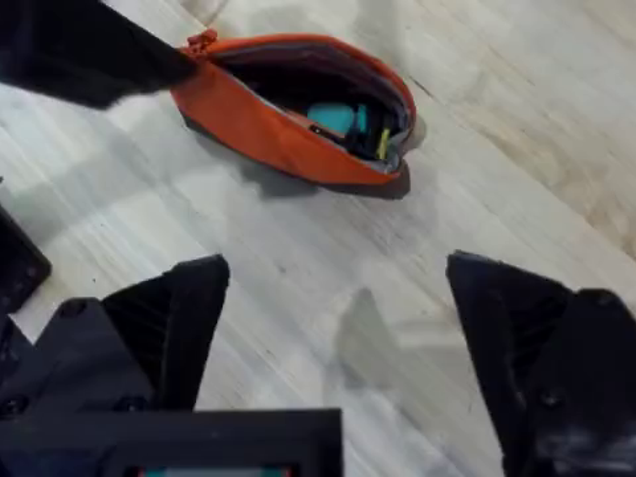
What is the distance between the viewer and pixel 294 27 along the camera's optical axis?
470 mm

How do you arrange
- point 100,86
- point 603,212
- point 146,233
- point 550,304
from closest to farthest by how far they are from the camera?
point 550,304, point 100,86, point 603,212, point 146,233

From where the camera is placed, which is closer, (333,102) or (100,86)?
(100,86)

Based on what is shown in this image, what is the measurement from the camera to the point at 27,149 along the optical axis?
52.9cm

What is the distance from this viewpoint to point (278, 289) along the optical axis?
45.2 centimetres

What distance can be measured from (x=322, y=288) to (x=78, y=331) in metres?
0.317

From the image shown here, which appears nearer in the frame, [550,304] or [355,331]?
[550,304]

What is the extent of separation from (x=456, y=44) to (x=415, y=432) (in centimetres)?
34.5

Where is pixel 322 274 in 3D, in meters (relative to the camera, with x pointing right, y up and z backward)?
(0.004, -0.033, -0.444)

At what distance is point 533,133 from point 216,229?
0.301 metres

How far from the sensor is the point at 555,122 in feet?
1.336

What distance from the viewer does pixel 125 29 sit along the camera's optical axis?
24.8cm

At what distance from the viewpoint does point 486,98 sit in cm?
42.2

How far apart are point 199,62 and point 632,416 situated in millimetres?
373

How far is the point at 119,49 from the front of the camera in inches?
9.73

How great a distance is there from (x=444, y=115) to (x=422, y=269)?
0.139m

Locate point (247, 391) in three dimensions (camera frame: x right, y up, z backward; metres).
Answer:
(-0.065, -0.141, -0.451)

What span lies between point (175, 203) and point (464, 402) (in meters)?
0.325

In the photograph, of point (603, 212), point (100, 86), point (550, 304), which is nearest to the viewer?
point (550, 304)

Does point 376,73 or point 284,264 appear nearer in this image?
point 376,73

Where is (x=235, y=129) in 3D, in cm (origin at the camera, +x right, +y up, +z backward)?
(-7.0, 9.3, -41.5)

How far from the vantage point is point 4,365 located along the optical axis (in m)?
1.492

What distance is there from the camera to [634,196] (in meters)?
0.389
